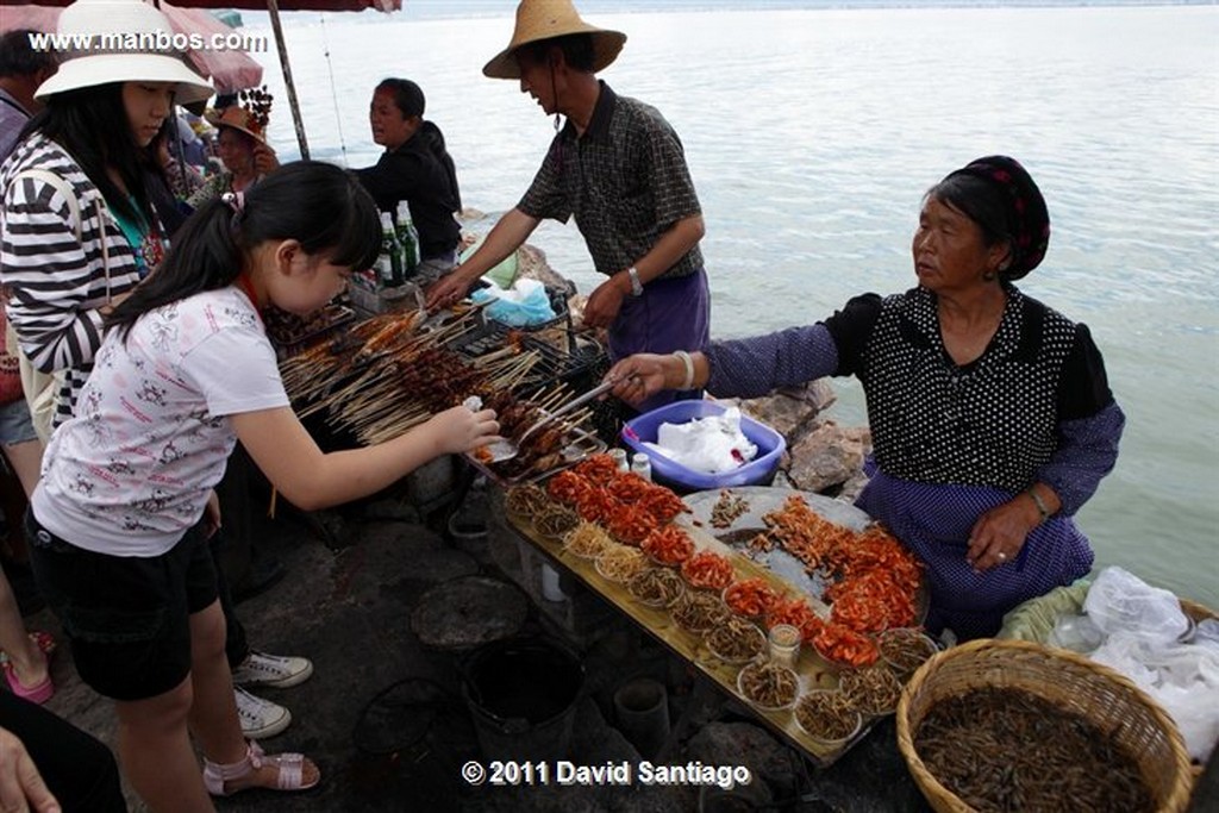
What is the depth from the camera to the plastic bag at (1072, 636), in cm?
299.0
